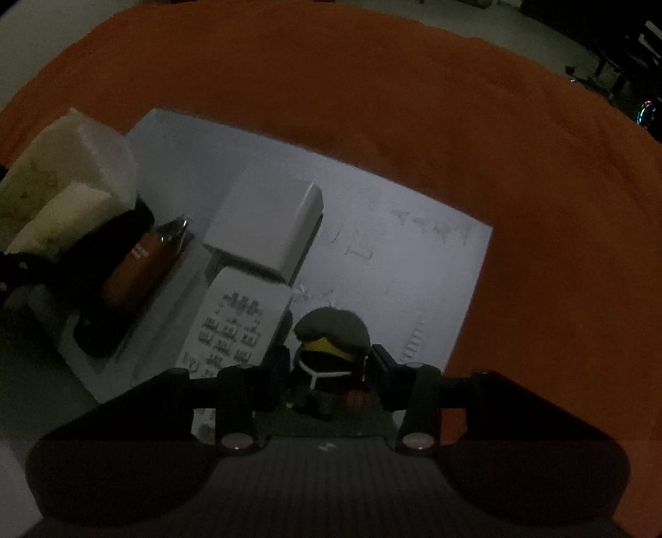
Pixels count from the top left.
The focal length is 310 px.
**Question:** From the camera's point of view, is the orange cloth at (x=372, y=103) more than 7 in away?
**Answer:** Yes.

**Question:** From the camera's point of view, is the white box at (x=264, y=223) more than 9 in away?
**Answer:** No.

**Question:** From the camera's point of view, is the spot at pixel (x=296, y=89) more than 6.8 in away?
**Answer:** Yes.

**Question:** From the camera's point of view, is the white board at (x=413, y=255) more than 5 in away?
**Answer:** Yes.

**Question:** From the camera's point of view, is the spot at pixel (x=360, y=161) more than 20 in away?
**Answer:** No.

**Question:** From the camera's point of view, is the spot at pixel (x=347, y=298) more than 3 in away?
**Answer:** Yes.

